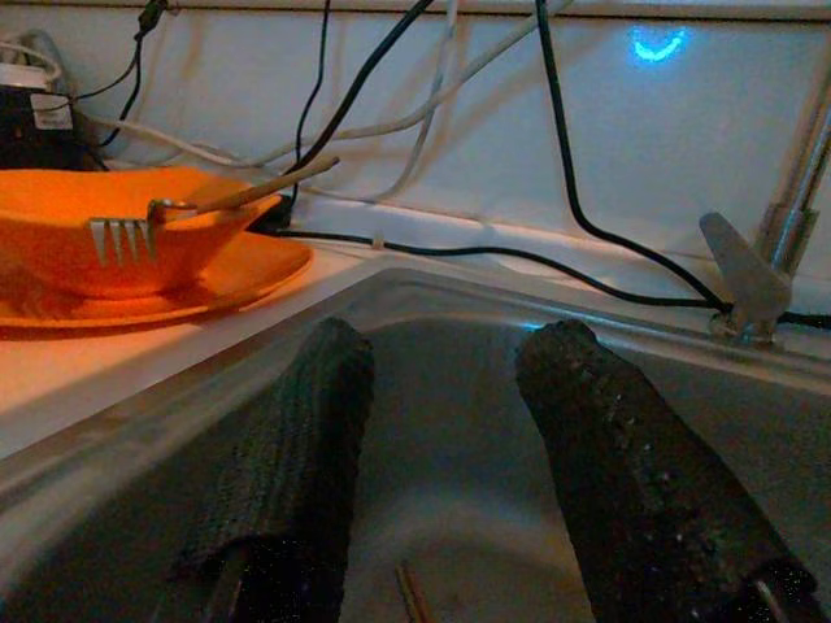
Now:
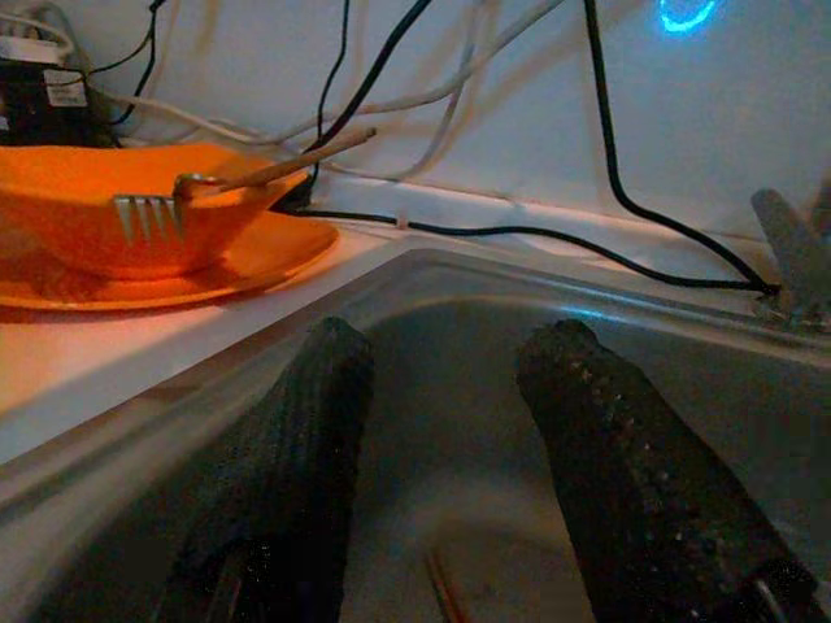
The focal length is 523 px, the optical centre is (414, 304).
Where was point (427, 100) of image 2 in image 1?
[399, 127]
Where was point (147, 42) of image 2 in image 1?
[132, 68]
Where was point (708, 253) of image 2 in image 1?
[666, 273]
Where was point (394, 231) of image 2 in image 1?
[369, 251]
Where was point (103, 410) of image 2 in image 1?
[74, 423]
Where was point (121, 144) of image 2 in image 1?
[106, 167]
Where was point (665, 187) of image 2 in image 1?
[625, 210]
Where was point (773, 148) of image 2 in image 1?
[723, 174]
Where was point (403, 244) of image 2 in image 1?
[378, 264]
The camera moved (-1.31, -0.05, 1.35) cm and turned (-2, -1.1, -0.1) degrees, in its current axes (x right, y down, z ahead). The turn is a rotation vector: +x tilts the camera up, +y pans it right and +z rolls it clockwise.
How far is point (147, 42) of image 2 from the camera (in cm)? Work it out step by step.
Same point in image 1: (132, 68)
Lens distortion: small
Without the rotation = (132, 68) rotated by (2, 1.1, 0.1) degrees = (141, 48)
Shift in x = 141 - 147 = -6 px, too small to triangulate
Depth ≈ 52.4 cm
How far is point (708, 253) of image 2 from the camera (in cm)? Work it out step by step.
Same point in image 1: (666, 273)
Lens distortion: small
Without the rotation = (666, 273) rotated by (2, 1.1, 0.1) degrees = (679, 255)
Shift in x = 679 - 708 = -29 px
Pixels from centre = 679 - 414 = 265 px
Depth = (focal length * move right - pixels from centre * move ahead) / shift = (523 * (-1.31) - 265 * 1.35) / (-29) = (-685.13 - 357.75) / (-29) = -1042.88 / (-29) = 36.0 cm
